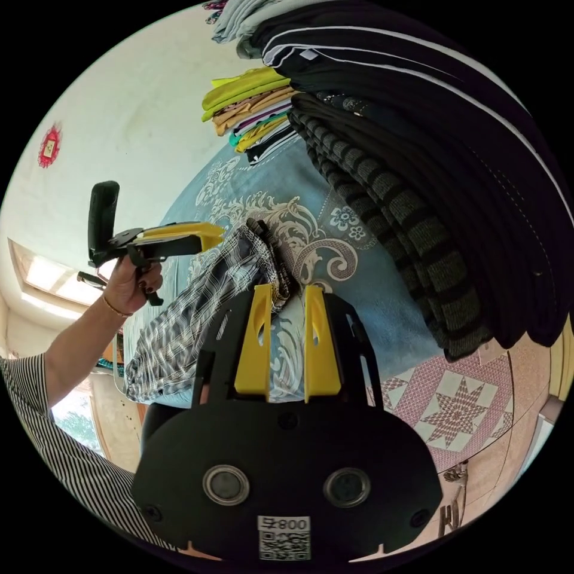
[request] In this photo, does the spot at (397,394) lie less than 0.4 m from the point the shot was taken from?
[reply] no
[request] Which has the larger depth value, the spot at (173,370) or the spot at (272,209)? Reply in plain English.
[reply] That would be the spot at (173,370).
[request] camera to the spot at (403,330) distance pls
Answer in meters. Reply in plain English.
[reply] Its depth is about 0.146 m.
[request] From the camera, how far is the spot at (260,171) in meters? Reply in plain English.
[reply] I'd say 0.367 m.
